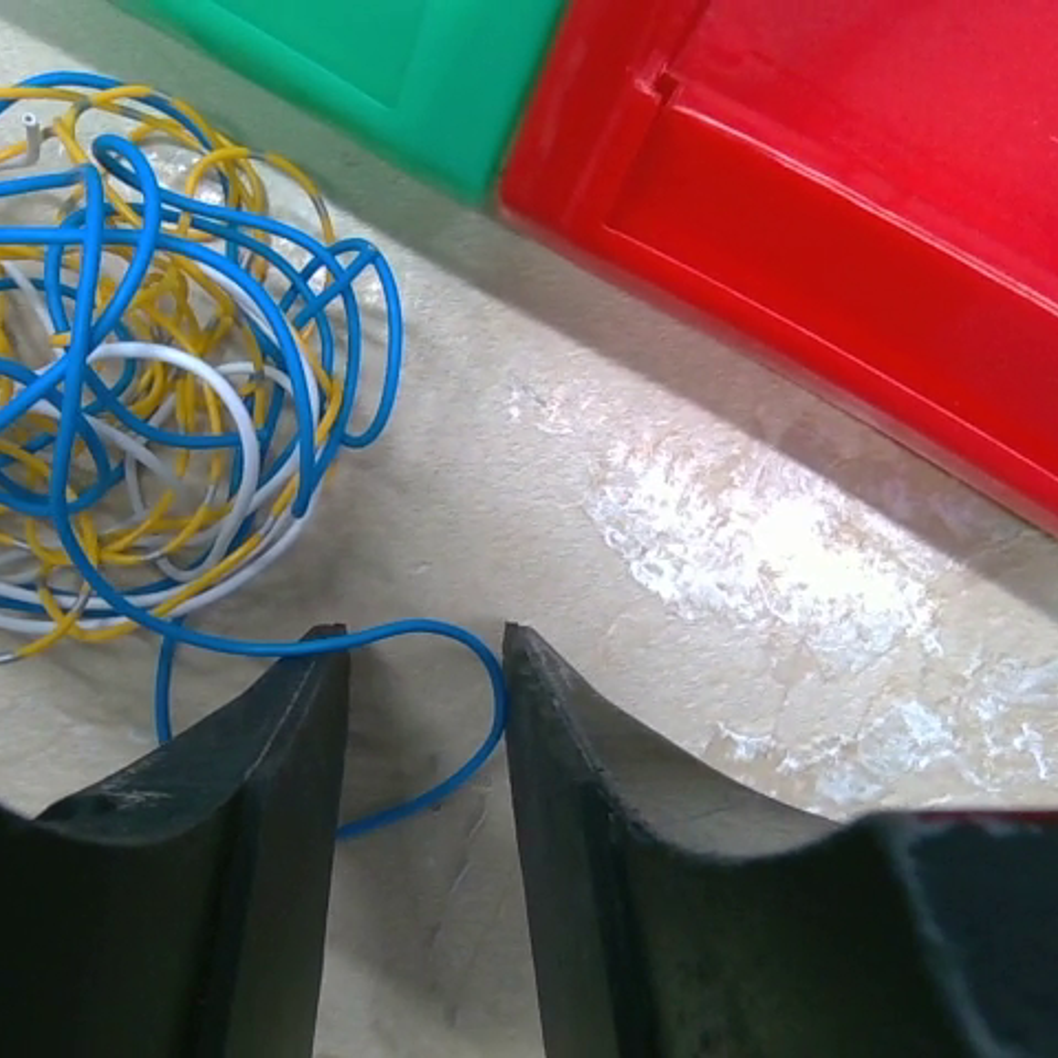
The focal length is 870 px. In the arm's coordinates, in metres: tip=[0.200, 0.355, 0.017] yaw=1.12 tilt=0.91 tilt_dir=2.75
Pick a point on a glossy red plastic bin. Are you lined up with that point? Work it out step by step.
Glossy red plastic bin: pixel (878, 181)
Going straight down, the gripper lands at: (425, 645)
Gap right in the picture ≈ 0.059 m
Gap up in the picture ≈ 0.061 m
Picture right, in the arm's axes = (cos(yaw), sin(yaw)) = (cos(1.12), sin(1.12)) = (0.436, 0.900)
Picture up, in the arm's axes = (-sin(yaw), cos(yaw)) = (-0.900, 0.436)
Move = gap right × picture right + gap up × picture up = 0.059 × (0.436, 0.900) + 0.061 × (-0.900, 0.436) = (-0.029, 0.080) m
New position = tip + move = (0.200, 0.355) + (-0.029, 0.080) = (0.171, 0.435) m
Length of the move = √((-0.029)² + 0.080²) = 0.085 m
Lined up (within 0.02 m)? 0.085 ≥ 0.02, so no
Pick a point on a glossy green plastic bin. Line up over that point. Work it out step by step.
Glossy green plastic bin: pixel (426, 78)
Going straight down, the gripper lands at: (425, 645)
Gap right in the picture ≈ 0.003 m
Gap up in the picture ≈ 0.077 m
Picture right, in the arm's axes = (cos(yaw), sin(yaw)) = (cos(1.12), sin(1.12)) = (0.436, 0.900)
Picture up, in the arm's axes = (-sin(yaw), cos(yaw)) = (-0.900, 0.436)
Move = gap right × picture right + gap up × picture up = 0.003 × (0.436, 0.900) + 0.077 × (-0.900, 0.436) = (-0.068, 0.036) m
New position = tip + move = (0.200, 0.355) + (-0.068, 0.036) = (0.132, 0.391) m
Length of the move = √((-0.068)² + 0.036²) = 0.077 m
Lined up before the move (within 0.02 m)? 0.077 ≥ 0.02, so no
